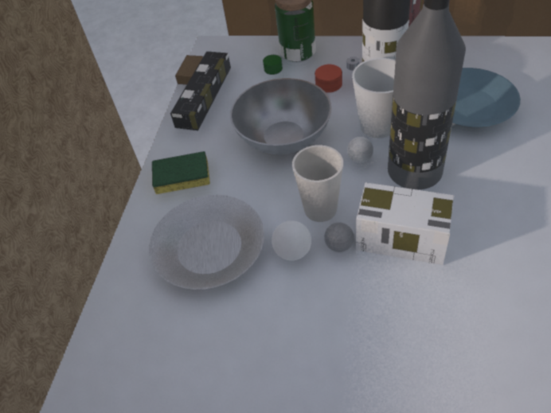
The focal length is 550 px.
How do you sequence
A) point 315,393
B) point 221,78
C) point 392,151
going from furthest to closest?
point 221,78
point 392,151
point 315,393

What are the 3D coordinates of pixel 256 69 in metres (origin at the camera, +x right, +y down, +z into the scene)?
(-0.038, -0.275, 1.103)

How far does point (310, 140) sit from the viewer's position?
34.79 inches

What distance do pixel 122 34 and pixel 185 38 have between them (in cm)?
29.3

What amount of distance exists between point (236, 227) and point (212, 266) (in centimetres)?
7.5

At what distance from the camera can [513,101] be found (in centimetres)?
93.9

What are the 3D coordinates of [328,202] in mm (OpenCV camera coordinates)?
(77, -6, 801)

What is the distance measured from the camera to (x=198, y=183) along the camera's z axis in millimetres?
905

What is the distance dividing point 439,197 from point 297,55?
1.565 feet

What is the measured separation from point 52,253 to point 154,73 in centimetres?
117.6

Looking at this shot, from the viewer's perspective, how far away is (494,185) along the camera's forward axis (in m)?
0.851

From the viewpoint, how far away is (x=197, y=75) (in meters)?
1.049

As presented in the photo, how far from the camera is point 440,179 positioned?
0.870 m

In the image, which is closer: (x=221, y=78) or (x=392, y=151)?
(x=392, y=151)

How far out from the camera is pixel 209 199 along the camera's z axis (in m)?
0.866

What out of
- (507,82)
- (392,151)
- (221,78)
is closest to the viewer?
(392,151)

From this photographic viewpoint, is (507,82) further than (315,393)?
Yes

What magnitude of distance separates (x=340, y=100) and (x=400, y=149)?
0.242m

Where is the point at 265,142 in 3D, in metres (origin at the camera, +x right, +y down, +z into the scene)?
(-0.017, -0.113, 0.960)

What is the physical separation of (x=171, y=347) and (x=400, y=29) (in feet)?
1.986

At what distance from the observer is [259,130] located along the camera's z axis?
0.978 m

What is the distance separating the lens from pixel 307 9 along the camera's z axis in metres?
1.023
